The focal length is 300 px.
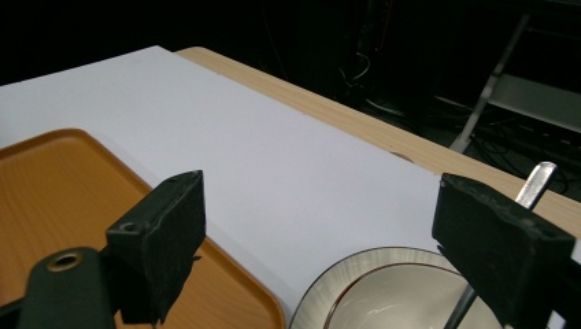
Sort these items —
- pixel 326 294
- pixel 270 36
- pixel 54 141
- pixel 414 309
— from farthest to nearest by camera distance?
1. pixel 270 36
2. pixel 54 141
3. pixel 326 294
4. pixel 414 309

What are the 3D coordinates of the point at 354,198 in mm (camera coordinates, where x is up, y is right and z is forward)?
(-36, 69, 320)

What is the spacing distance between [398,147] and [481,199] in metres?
0.368

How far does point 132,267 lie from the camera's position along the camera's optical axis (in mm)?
62

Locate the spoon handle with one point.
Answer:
(537, 180)

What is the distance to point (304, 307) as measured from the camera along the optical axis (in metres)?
0.206

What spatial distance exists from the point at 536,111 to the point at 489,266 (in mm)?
1642

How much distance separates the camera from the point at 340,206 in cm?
31.1

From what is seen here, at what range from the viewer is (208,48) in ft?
3.940

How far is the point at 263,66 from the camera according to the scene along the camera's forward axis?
1.508 metres

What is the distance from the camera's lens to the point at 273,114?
17.49 inches

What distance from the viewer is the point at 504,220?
0.227 feet

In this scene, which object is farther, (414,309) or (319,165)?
(319,165)

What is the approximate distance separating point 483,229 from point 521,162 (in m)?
1.812

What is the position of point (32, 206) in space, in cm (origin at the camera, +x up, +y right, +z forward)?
(-4.2, -25.7, 29.5)

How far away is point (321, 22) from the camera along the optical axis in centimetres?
134.7

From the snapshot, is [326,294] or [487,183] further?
[487,183]

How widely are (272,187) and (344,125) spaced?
193mm
